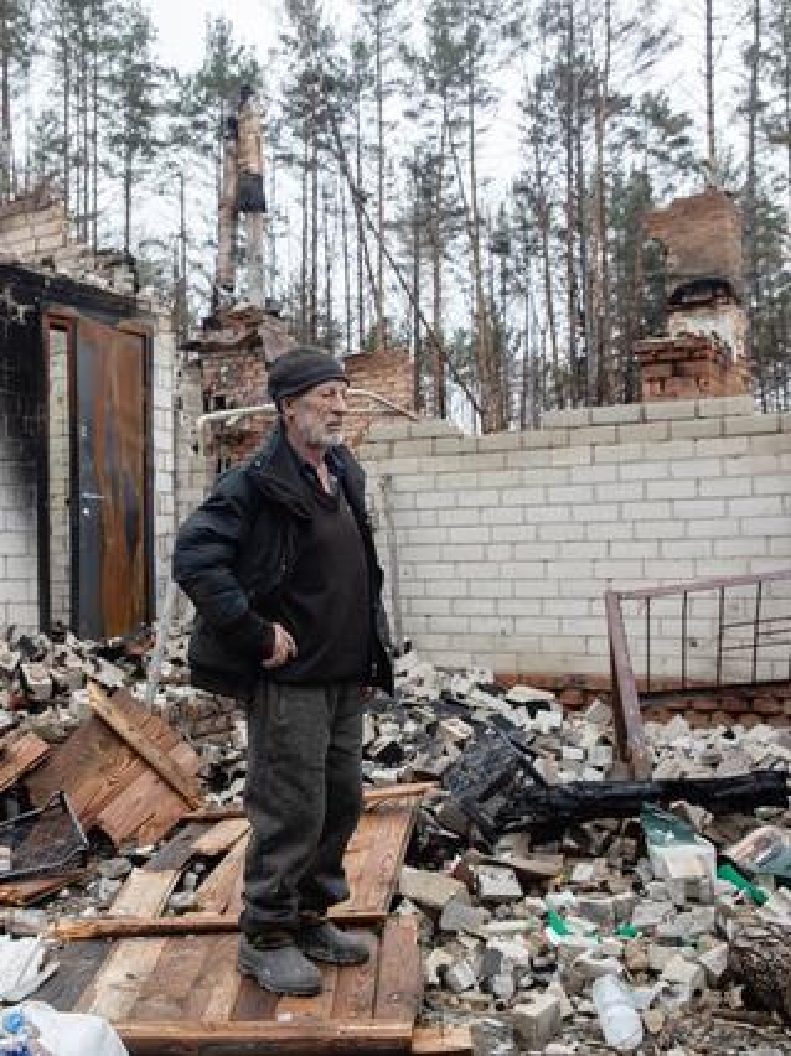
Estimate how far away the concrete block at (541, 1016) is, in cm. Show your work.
Edge pixels: (508, 1012), (567, 1012)
Real size: about 17.3 cm
Apparent size = 567 - 508 = 59 px
Focal length: about 1000 px
Depth = focal length * real size / apparent size = 1000 * 17.3 / 59 = 293.2 cm
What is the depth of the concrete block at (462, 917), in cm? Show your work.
Edge pixels: (438, 917), (488, 916)
Real size: about 18.3 cm
Apparent size = sqrt((488 - 438)^2 + (917 - 916)^2) = 50 px
Depth = focal length * real size / apparent size = 1000 * 18.3 / 50 = 366.0 cm
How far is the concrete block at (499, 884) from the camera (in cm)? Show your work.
Edge pixels: (475, 884), (521, 884)
Real size: about 18.1 cm
Apparent size = 521 - 475 = 46 px
Depth = focal length * real size / apparent size = 1000 * 18.1 / 46 = 393.5 cm
